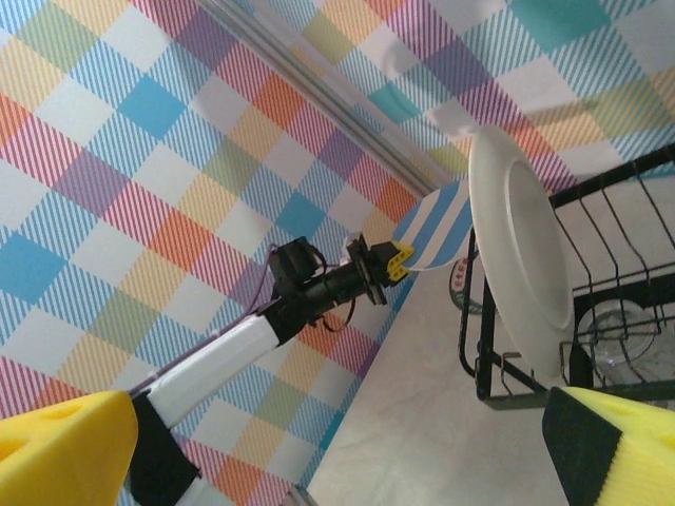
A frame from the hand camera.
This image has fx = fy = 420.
Question: Sideways move to line up with the outermost white-backed round plate at (517, 227), please. Give it in centimeters. Answer in a sentence.
Answer: For the fingers to line up with the outermost white-backed round plate at (517, 227), the hand should shift 12.2 centimeters to the right.

Question: After a 40 centimeters push forward along its pointing axis, is the end effector still shy of the outermost white-backed round plate at (517, 227)? (yes/no)
Answer: no

